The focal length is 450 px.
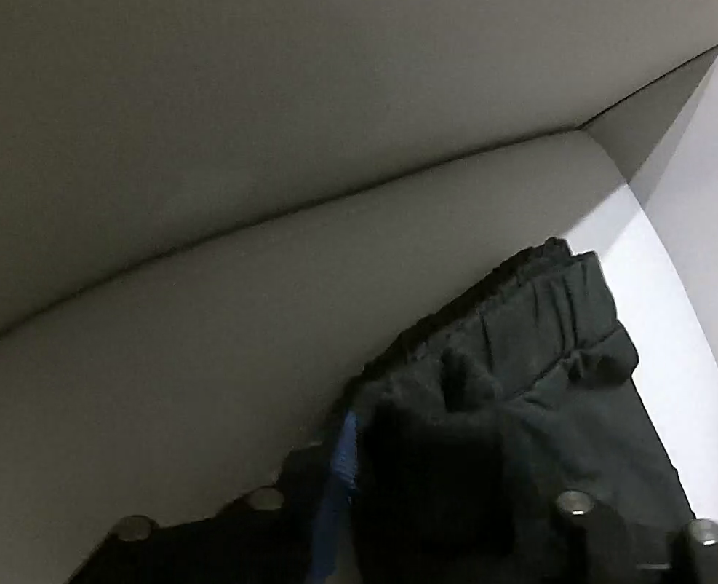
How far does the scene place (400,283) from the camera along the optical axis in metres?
0.205

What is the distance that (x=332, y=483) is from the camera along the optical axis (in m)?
0.092

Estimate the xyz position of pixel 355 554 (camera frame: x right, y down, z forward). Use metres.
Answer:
(-0.004, 0.087, 0.132)

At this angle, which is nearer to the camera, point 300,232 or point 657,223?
point 300,232

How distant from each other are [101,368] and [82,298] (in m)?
0.027

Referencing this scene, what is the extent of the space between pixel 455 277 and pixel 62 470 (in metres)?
0.193

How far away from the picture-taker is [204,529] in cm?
7.4

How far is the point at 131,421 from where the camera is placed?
12.9 centimetres

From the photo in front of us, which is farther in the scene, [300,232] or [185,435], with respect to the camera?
[300,232]

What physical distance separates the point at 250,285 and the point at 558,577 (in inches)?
5.63

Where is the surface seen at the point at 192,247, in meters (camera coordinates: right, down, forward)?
(-0.065, -0.018, 0.166)

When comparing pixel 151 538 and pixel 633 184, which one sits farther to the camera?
pixel 633 184

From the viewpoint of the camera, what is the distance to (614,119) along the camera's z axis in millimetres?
396

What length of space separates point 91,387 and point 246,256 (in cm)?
7.9

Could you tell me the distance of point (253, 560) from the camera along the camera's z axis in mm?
65

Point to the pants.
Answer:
[504, 368]

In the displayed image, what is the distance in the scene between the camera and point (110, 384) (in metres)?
0.130

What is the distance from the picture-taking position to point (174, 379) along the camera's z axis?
142 mm
